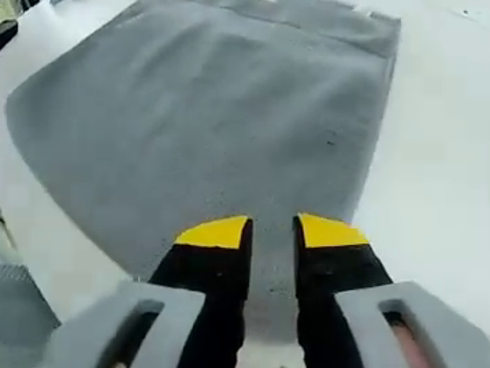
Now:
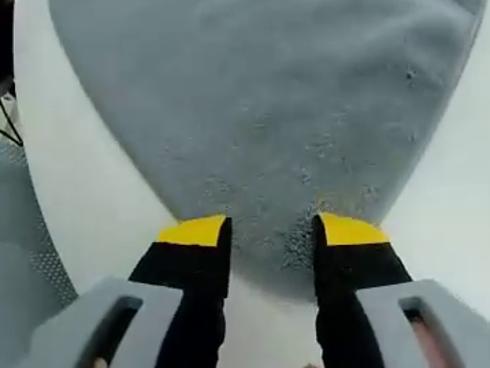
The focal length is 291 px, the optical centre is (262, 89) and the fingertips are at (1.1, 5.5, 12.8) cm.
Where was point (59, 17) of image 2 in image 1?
[23, 146]
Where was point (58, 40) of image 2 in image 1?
[28, 167]
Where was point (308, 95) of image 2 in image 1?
[246, 177]
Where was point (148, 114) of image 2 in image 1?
[119, 221]
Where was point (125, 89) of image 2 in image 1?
[96, 205]
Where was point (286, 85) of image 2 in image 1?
[225, 173]
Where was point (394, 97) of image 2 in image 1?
[321, 161]
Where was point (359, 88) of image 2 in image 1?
[289, 161]
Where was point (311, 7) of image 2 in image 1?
[236, 98]
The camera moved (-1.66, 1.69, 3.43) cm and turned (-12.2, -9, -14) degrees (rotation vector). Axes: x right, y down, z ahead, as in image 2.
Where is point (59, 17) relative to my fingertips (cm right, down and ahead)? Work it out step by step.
Same point in image 1: (23, 146)
Lens distortion: too large to triangulate
Depth: about 21.6 cm
Right of the camera: about -18.9 cm
Down from the camera: about -6.7 cm
From the fingertips = (right, down, depth) - fingertips = (-18.9, -6.7, 21.6) - (1.1, 5.5, 12.8) = (-20.0, -12.2, 8.8) cm
Would closing now pinch that exact spot? no
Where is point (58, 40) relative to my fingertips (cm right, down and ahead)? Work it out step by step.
Same point in image 1: (28, 167)
Lens distortion: too large to triangulate
Depth: about 20.2 cm
Right of the camera: about -17.6 cm
Down from the camera: about -4.2 cm
From the fingertips = (right, down, depth) - fingertips = (-17.6, -4.2, 20.2) - (1.1, 5.5, 12.8) = (-18.7, -9.7, 7.4) cm
Would closing now pinch that exact spot? no
